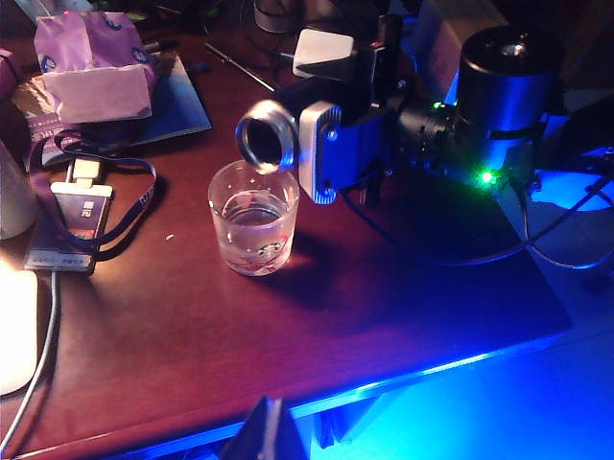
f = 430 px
Tell me how much more distant pixel column 559, row 313 is than the black thermos near column 289, row 129. In m, please. Tell me briefly.
Estimated 0.128 meters.
Tell me how much more distant pixel column 13, row 137 is than pixel column 65, row 309. In m, please. Tell me briefly.
Estimated 0.092 meters.
Tell me how much more distant pixel column 570, row 227 is than pixel column 424, row 350. In m, please. Tell me briefly.
Estimated 1.140 meters.
please estimate depth for pixel column 225, row 411
In m, please. Tell me briefly.
0.365 meters.
